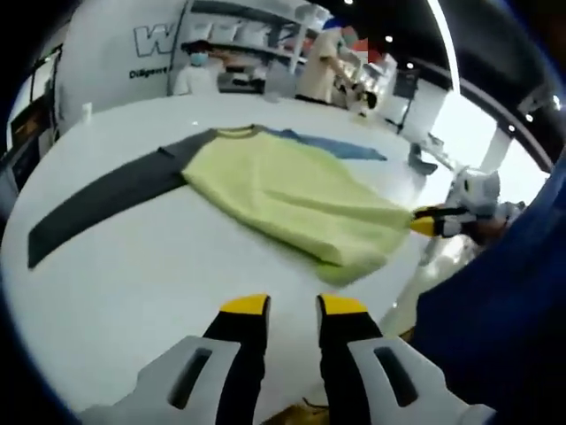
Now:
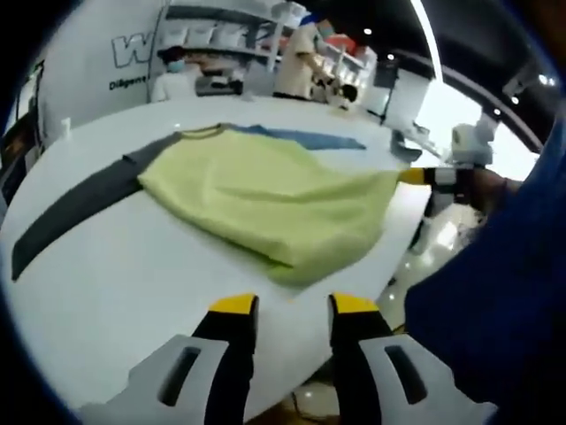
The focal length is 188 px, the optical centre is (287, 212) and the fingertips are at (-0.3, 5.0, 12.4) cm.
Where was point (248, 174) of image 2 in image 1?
[290, 180]
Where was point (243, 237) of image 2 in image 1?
[298, 240]
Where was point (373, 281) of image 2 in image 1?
[393, 286]
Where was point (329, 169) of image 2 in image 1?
[358, 180]
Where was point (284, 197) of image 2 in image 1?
[325, 204]
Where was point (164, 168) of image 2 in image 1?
[208, 165]
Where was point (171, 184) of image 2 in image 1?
[218, 182]
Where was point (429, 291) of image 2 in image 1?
[436, 299]
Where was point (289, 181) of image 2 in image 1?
[325, 189]
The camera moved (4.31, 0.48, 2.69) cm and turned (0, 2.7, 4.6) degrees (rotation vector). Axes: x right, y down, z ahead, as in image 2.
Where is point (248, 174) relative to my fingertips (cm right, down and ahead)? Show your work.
Match in image 1: (290, 180)
Lens distortion: small
Without the rotation = (290, 180) rotated by (0, -2.7, -4.6) degrees = (279, 180)
Parallax in x = 279 - 248 = 31 px
Pixels from centre = 279 - 287 = -8 px
Depth = (focal length × move right - pixels from centre × move ahead) / parallax = (188 × 4.31 - (-8) × 2.69) / 31 = (810.28 - (-21.52)) / 31 = 831.8 / 31 = 26.8 cm
Right of the camera = (x - centre x) × depth / focal length = (248 - 287) × 26.8 / 188 = -5.6 cm
Down from the camera = (y - centre y) × depth / focal length = (174 - 212) × 26.8 / 188 = -5.4 cm
Offset = (right, down, depth) - fingertips = (-5.6, -5.4, 26.8) - (-0.3, 5.0, 12.4) = (-5.3, -10.4, 14.4) cm
Between the fingers? no
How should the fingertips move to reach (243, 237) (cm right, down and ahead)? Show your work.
Match in image 1: (298, 240)
Lens distortion: small
Without the rotation = (298, 240) rotated by (0, -2.7, -4.6) degrees = (291, 239)
Parallax in x = 291 - 243 = 48 px
Pixels from centre = 291 - 287 = 4 px
Depth = (focal length × move right - pixels from centre × move ahead) / parallax = (188 × 4.31 - 4 × 2.69) / 48 = (810.28 - 10.76) / 48 = 799.52 / 48 = 16.7 cm
Right of the camera = (x - centre x) × depth / focal length = (243 - 287) × 16.7 / 188 = -3.9 cm
Down from the camera = (y - centre y) × depth / focal length = (237 - 212) × 16.7 / 188 = 2.2 cm
Offset = (right, down, depth) - fingertips = (-3.9, 2.2, 16.7) - (-0.3, 5.0, 12.4) = (-3.6, -2.8, 4.3) cm
Between the fingers? no
